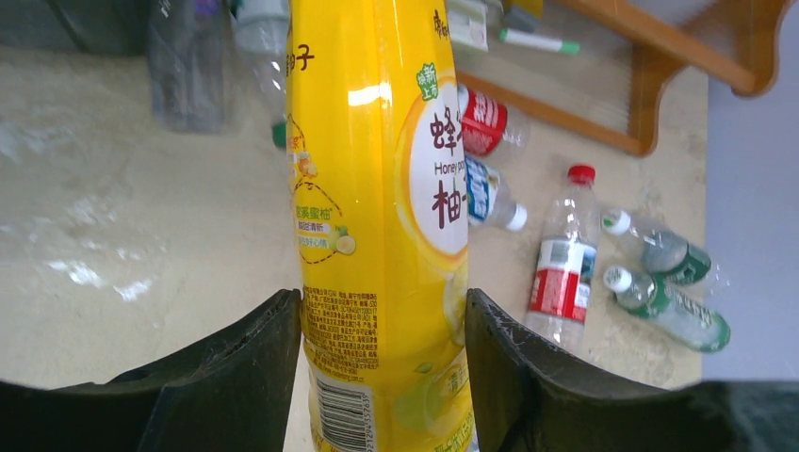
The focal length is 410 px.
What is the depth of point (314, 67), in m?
0.11
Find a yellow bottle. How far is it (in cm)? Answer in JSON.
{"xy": [375, 148], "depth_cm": 11.4}
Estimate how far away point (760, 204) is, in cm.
62.8
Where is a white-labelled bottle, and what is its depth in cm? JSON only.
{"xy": [495, 209], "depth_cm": 41.4}
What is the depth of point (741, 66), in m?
0.47
